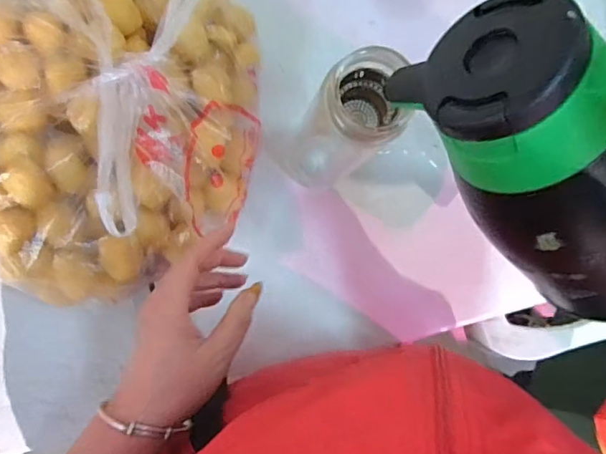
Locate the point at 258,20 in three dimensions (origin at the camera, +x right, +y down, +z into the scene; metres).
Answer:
(-0.046, -0.202, 0.523)

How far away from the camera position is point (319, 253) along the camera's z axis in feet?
1.694

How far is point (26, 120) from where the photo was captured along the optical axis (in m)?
0.398

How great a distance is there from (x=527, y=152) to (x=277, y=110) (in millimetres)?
287

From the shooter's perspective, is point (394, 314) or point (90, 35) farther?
point (394, 314)

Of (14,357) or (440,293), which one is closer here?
(14,357)

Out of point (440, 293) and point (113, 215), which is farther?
point (440, 293)

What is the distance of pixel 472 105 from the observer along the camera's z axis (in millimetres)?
268

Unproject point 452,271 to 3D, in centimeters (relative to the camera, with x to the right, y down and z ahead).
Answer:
(14.7, 4.6, 52.8)

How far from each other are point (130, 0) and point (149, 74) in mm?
91

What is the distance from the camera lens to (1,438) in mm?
436

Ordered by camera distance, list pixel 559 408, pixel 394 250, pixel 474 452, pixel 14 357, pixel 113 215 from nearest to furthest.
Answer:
1. pixel 474 452
2. pixel 113 215
3. pixel 14 357
4. pixel 394 250
5. pixel 559 408

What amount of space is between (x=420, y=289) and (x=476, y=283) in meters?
0.055

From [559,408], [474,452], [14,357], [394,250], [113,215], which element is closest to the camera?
[474,452]

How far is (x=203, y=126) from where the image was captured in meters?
0.429

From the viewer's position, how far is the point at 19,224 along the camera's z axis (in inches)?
15.55

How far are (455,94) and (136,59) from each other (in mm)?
250

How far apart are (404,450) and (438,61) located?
201mm

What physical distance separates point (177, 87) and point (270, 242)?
6.71 inches

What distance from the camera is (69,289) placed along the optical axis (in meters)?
0.414

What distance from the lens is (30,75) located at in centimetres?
41.4

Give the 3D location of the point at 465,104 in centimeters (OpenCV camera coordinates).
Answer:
(7.9, -6.0, 27.0)

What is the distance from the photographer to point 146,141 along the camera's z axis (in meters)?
0.404
